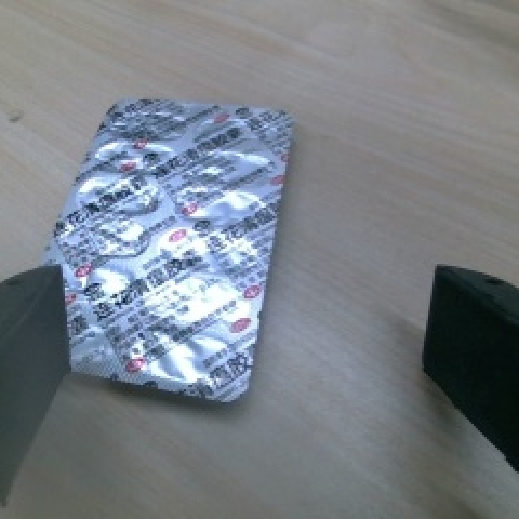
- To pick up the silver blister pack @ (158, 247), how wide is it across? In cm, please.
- 5.8 cm wide.
